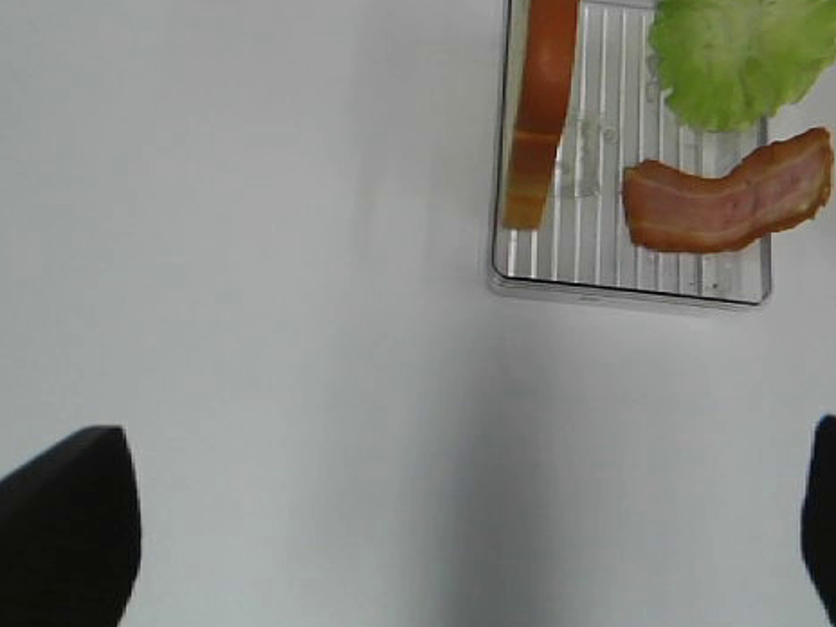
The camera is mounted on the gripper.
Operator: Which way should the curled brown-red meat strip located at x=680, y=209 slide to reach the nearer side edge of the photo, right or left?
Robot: right
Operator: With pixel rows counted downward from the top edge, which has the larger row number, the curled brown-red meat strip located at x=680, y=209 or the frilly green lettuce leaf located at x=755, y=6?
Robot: the curled brown-red meat strip
